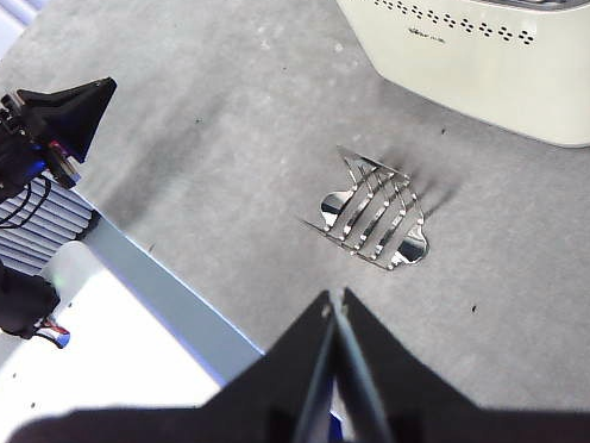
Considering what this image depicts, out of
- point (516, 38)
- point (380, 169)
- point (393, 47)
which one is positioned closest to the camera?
point (516, 38)

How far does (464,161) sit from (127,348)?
15.15 inches

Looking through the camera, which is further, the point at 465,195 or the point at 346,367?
the point at 465,195

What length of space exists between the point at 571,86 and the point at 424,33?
0.349 ft

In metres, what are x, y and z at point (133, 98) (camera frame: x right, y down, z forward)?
(-0.208, -0.160, 0.710)

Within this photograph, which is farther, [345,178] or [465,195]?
[345,178]

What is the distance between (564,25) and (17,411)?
0.637m

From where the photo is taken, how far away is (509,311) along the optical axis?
1.294 ft

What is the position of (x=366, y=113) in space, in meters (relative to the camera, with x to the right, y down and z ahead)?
(0.072, -0.107, 0.526)

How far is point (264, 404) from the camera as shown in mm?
81

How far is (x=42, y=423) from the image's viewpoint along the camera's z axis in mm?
59

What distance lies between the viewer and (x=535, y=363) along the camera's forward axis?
374 millimetres

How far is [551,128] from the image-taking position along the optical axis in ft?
1.265

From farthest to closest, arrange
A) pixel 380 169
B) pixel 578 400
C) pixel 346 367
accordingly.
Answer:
pixel 380 169 > pixel 578 400 > pixel 346 367

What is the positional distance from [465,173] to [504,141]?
1.69 inches

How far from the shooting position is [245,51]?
647 mm

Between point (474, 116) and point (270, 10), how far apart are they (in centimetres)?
32.7

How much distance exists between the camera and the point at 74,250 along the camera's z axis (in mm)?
672

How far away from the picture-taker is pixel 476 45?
344 mm

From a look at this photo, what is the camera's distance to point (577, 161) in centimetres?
41.1

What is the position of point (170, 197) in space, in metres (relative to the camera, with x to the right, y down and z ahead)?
(-0.137, -0.027, 0.608)

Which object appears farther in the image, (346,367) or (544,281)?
(544,281)

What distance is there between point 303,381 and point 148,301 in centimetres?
52.5
